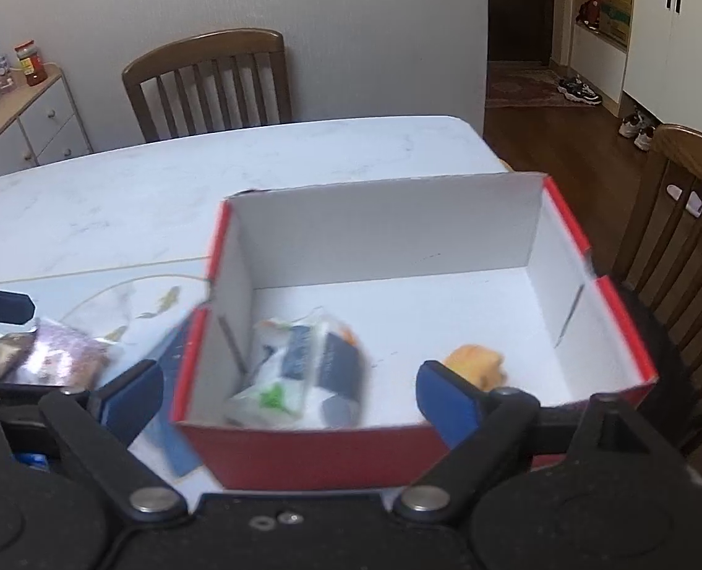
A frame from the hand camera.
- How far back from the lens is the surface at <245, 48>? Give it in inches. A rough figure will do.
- ~43in
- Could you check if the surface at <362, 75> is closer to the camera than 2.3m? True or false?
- True
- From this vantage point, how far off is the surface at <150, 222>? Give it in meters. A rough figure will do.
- ~0.53m
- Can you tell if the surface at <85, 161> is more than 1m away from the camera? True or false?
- False
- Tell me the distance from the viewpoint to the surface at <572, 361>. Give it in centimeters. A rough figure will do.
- ~33cm
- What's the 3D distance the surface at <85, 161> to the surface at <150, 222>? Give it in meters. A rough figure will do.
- ~0.28m
